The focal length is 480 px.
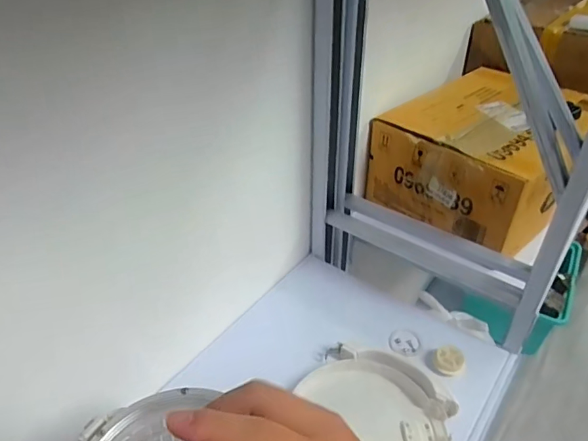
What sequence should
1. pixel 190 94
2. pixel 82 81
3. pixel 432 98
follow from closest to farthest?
pixel 82 81
pixel 190 94
pixel 432 98

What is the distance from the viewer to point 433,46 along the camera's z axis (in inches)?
46.98

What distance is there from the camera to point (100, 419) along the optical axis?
473 millimetres

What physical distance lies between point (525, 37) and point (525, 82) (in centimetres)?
6.4

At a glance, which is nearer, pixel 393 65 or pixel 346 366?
pixel 346 366

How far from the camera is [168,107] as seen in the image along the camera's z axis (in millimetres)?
636

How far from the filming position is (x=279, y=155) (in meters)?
0.792

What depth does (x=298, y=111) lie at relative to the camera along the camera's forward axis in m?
0.770

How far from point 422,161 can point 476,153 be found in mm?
97

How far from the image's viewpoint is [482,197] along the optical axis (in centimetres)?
85.8

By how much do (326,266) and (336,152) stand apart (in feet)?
0.824

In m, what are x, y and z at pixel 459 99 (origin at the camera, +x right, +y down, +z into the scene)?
(0.371, -0.272, 1.070)

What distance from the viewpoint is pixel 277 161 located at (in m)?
0.795

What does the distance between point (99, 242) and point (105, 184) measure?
0.078m

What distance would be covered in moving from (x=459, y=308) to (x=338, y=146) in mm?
1086

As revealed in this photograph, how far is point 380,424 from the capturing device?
0.663 m

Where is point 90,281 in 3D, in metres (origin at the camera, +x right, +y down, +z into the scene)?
(-0.270, 0.081, 0.632)

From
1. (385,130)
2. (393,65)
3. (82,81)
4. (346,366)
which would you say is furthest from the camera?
(393,65)

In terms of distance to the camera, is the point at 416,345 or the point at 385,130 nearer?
the point at 416,345

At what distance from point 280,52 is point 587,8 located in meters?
1.086

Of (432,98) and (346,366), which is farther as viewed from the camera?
(432,98)

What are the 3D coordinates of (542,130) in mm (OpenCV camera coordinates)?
(313, -114, 601)

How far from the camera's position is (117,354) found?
0.658 m
